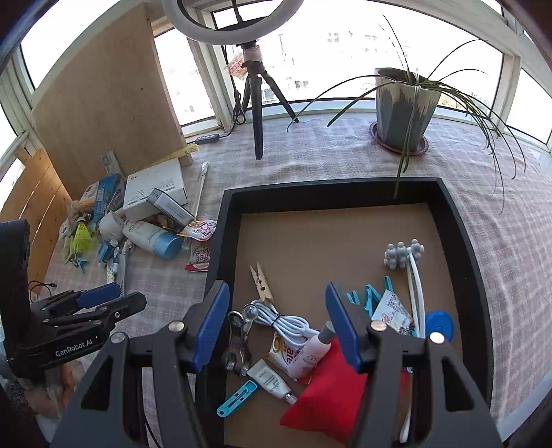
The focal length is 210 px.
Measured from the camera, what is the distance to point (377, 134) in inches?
14.43

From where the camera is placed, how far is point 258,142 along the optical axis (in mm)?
370

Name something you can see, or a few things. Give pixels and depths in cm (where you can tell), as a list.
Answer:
- wooden clothespin [261, 281]: 23.6 cm
- red pouch [321, 410]
- potted plant [404, 107]: 25.7 cm
- pink bottle [311, 355]: 16.4 cm
- tripod [255, 114]: 34.1 cm
- black tray [459, 234]: 19.1 cm

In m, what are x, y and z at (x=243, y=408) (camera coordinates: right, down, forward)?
(-0.037, 0.198, 0.170)

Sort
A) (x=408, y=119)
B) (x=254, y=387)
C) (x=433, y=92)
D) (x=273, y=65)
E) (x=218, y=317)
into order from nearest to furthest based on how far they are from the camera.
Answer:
(x=218, y=317)
(x=254, y=387)
(x=433, y=92)
(x=408, y=119)
(x=273, y=65)

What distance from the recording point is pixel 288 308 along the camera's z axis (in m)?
0.230

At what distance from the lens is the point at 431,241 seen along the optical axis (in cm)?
23.7

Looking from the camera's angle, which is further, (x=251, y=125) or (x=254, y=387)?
(x=251, y=125)

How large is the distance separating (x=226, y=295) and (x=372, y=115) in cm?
51.5

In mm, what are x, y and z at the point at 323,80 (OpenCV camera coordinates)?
(112, -359, 412)

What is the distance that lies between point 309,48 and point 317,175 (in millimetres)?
317

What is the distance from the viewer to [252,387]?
0.574 feet

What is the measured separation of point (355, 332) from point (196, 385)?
17.4cm

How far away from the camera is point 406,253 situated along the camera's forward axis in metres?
0.195

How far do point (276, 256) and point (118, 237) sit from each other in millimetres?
302

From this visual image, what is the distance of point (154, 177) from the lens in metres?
0.348

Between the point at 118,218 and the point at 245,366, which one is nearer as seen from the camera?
the point at 245,366

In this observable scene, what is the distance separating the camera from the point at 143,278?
0.934 feet
